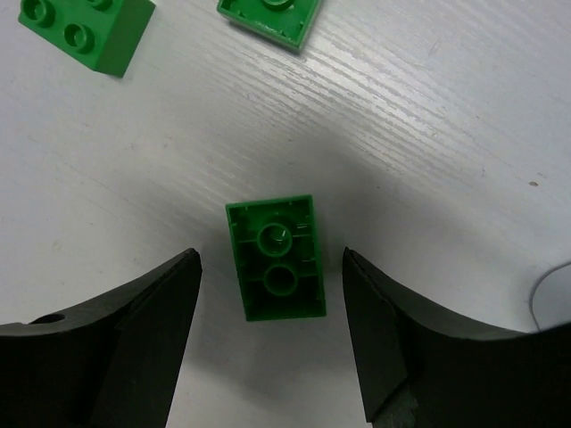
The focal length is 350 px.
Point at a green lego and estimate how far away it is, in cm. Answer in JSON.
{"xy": [272, 232], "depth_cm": 13.8}
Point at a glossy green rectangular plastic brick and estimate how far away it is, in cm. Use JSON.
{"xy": [284, 21], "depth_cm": 12.4}
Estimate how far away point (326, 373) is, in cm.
16.5
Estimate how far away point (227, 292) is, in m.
0.160
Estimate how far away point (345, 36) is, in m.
0.129
